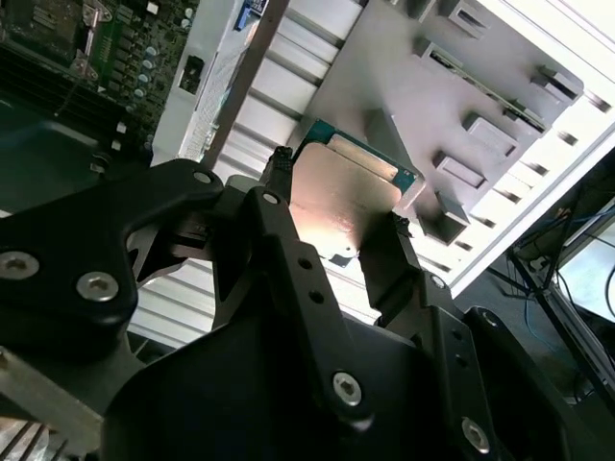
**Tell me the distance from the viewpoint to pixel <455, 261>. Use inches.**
Approx. 19.0in

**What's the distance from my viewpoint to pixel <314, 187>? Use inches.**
Approx. 5.6in

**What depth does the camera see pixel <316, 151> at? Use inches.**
Approx. 5.3in

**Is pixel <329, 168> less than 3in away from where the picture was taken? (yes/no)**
No

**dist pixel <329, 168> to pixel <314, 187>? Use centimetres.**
Approx. 0.9cm

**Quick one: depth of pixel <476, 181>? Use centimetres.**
Approx. 40.3cm

